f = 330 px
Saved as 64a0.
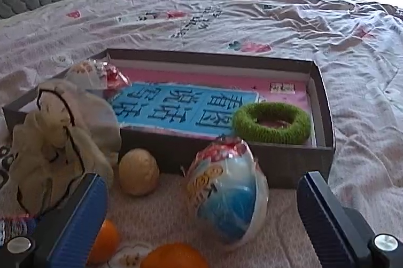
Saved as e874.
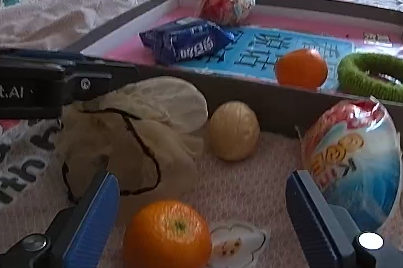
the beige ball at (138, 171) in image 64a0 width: 1.2 inches
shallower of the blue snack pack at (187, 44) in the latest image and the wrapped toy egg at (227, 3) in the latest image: the blue snack pack
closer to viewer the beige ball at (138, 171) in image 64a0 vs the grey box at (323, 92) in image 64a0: the beige ball
